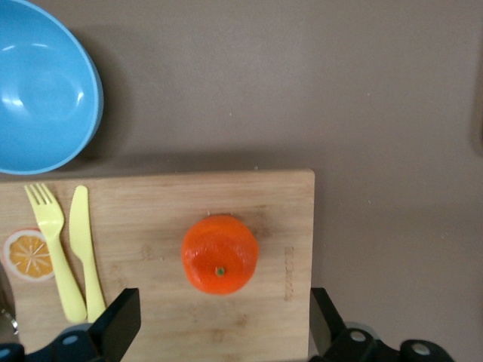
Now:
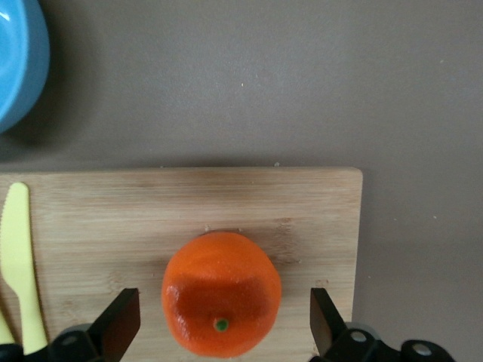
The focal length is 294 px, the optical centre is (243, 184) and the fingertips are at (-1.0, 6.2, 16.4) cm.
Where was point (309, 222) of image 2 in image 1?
[279, 207]
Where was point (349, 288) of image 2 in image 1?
[308, 253]
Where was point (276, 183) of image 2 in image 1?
[255, 181]
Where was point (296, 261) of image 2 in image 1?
[270, 234]
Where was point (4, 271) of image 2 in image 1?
[73, 245]
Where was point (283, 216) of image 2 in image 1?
[260, 204]
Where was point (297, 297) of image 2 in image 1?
[272, 259]
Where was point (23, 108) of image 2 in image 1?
[91, 139]
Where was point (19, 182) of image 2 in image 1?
[82, 185]
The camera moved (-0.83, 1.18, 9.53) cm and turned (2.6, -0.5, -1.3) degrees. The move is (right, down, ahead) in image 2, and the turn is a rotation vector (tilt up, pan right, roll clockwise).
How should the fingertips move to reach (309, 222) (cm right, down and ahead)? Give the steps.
In image 1: (279, 207)
Lens distortion: small
With the camera's turn undone = (279, 207) rotated by (-2.6, 0.5, 1.3) degrees = (281, 221)
Shift in x = 281 - 309 = -28 px
Pixels from centre = 281 - 243 = 38 px
Depth = (focal length * move right - pixels from centre * move ahead) / shift = (294 * (-0.83) - 38 * 9.53) / (-28) = (-244.02 - 362.14) / (-28) = -606.16 / (-28) = 21.6 cm
Right of the camera = (x - centre x) * depth / focal length = (309 - 243) * 21.6 / 294 = 4.8 cm
Down from the camera = (y - centre y) * depth / focal length = (222 - 184) * 21.6 / 294 = 2.8 cm
From the fingertips = (right, down, depth) - fingertips = (4.8, 2.8, 21.6) - (-1.0, 6.2, 16.4) = (5.8, -3.4, 5.2) cm
Between the fingers? no
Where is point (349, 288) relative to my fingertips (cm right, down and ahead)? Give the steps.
In image 1: (308, 253)
Lens distortion: small
With the camera's turn undone = (308, 253) rotated by (-2.6, 0.5, 1.3) degrees = (310, 269)
Shift in x = 310 - 349 = -39 px
Pixels from centre = 310 - 243 = 67 px
Depth = (focal length * move right - pixels from centre * move ahead) / shift = (294 * (-0.83) - 67 * 9.53) / (-39) = (-244.02 - 638.51) / (-39) = -882.53 / (-39) = 22.6 cm
Right of the camera = (x - centre x) * depth / focal length = (349 - 243) * 22.6 / 294 = 8.1 cm
Down from the camera = (y - centre y) * depth / focal length = (288 - 184) * 22.6 / 294 = 8.0 cm
From the fingertips = (right, down, depth) - fingertips = (8.1, 8.0, 22.6) - (-1.0, 6.2, 16.4) = (9.1, 1.8, 6.2) cm
Between the fingers? no
